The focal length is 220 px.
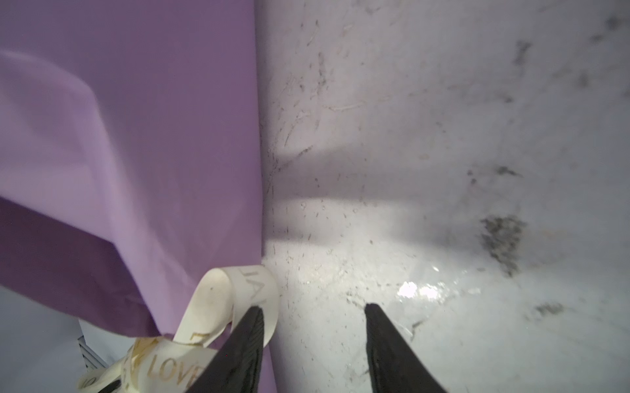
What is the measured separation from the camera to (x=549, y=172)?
3.44 inches

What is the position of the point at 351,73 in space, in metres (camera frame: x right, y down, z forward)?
(0.022, -0.057, 0.115)

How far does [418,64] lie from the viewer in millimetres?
101

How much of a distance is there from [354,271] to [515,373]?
0.086 m

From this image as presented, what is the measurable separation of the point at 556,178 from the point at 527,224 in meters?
0.020

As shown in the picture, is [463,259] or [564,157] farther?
[463,259]

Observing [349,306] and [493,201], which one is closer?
[493,201]

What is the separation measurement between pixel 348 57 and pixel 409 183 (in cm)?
6.9

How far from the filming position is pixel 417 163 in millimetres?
109

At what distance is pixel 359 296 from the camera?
13.9 centimetres

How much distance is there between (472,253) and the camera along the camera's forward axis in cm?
10.5

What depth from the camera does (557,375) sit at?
0.325 feet

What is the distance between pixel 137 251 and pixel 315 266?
3.87 inches

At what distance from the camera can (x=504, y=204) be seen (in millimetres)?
96

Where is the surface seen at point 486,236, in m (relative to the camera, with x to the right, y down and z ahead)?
(0.081, 0.020, 0.101)

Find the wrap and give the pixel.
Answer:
(136,136)

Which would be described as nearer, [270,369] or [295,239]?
[295,239]

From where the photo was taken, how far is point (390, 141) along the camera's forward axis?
113 mm
